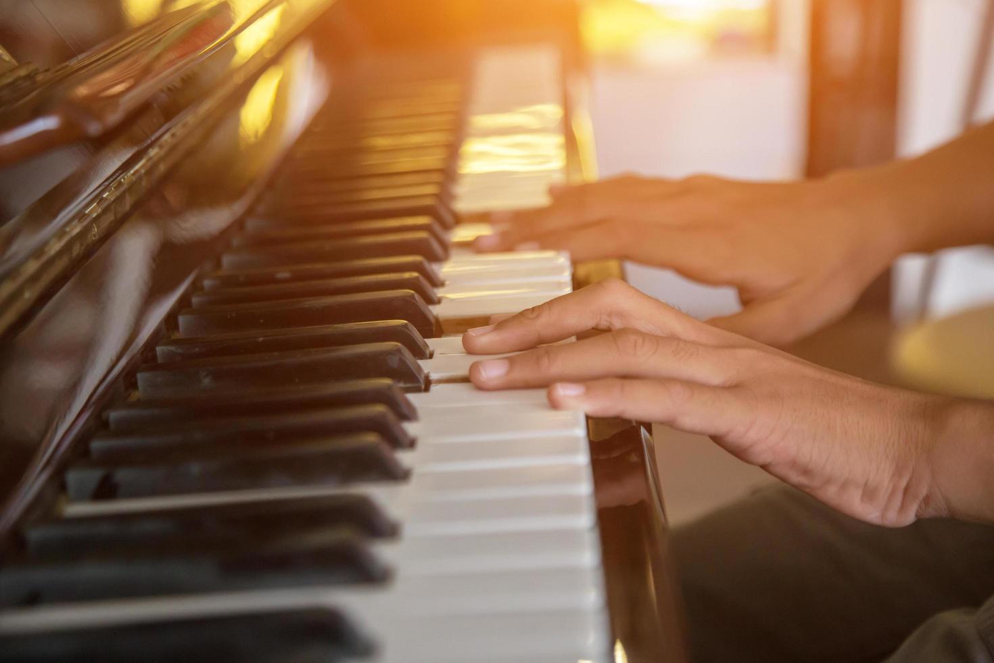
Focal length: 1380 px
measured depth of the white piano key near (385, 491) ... 37.1 cm
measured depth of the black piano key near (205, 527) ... 35.9 cm
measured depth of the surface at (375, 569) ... 34.4 cm
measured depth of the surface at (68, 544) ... 36.0 cm
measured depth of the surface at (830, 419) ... 43.4 cm
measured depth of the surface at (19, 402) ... 38.3 cm
